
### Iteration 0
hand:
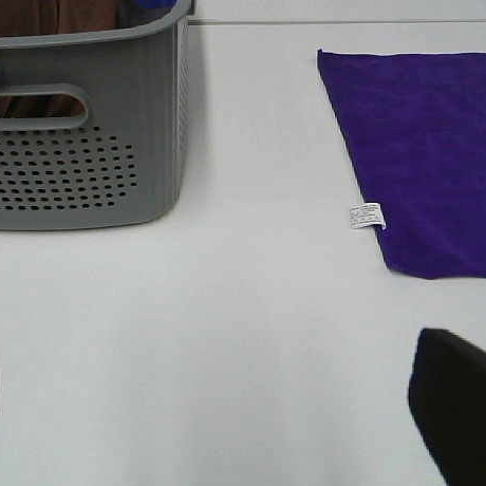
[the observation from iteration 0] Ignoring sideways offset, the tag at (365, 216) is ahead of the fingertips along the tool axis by 338 millimetres.

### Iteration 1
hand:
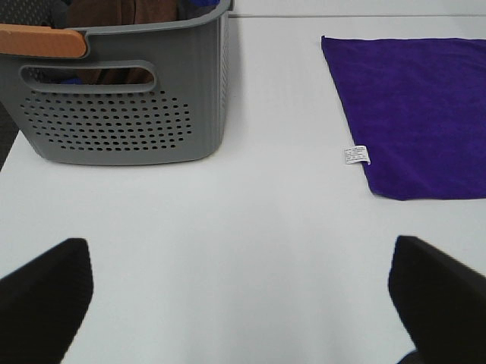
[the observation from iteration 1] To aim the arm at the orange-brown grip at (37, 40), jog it 157 millimetres left and 59 millimetres up.
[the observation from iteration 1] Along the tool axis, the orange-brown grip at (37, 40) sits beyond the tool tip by 214 millimetres.
